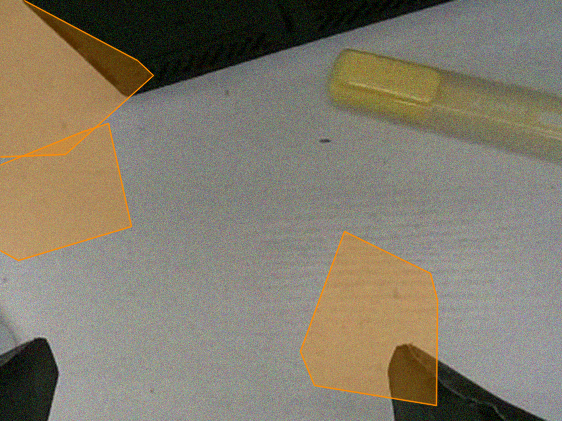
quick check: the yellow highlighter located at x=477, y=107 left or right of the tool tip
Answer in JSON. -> {"result": "right"}
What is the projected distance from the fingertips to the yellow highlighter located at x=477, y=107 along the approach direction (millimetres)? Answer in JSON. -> {"result_mm": 134}
